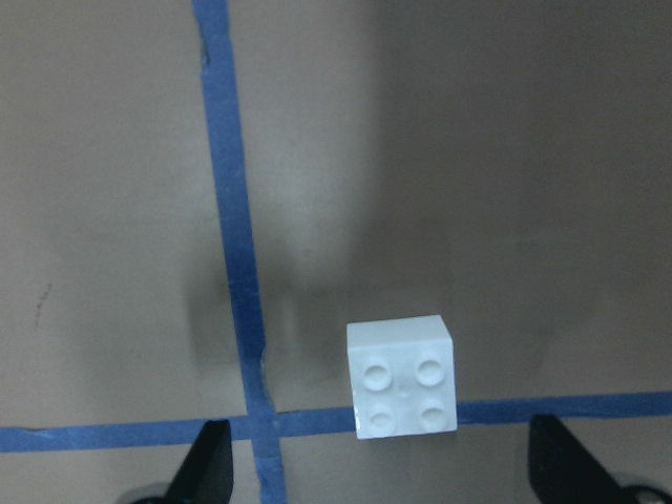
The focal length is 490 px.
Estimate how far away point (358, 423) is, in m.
0.152
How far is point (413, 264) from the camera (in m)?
0.160
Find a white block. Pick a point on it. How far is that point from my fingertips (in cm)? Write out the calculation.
Where the fingertips would meet: pixel (376, 428), depth ≈ 16.0 cm
White block: pixel (400, 359), depth ≈ 14.8 cm
Ahead = object depth - fingertip depth = 14.8 - 16.0 = -1.2 cm
Right of the fingertips ≈ 0.6 cm
Down from the fingertips ≈ -2.5 cm
Straight-line distance = √(ahead² + right² + down²) = √((-1.2)² + 0.6² + (-2.5)²) = 2.8 cm
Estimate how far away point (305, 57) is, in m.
0.144
